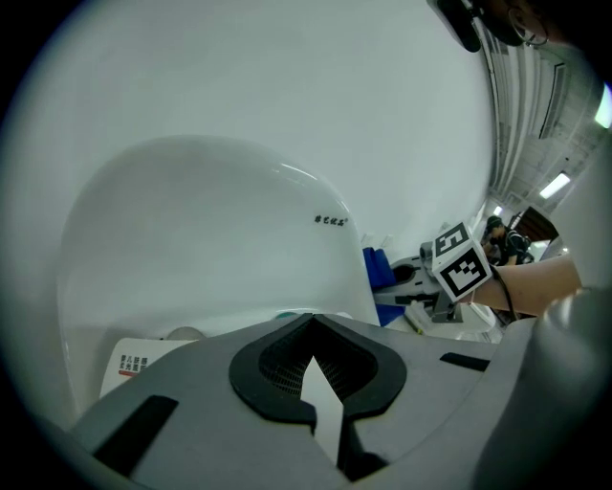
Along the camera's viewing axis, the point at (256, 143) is 33.7cm out.
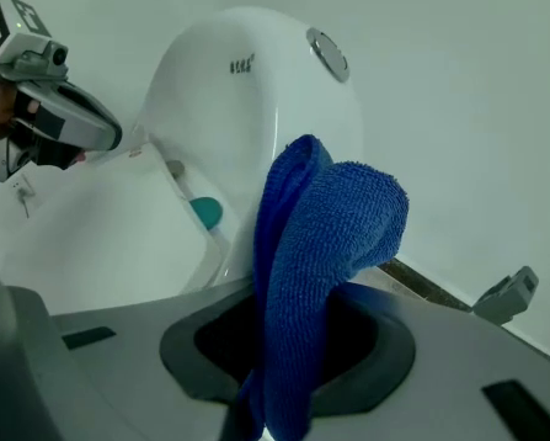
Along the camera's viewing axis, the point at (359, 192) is 7.8cm out.
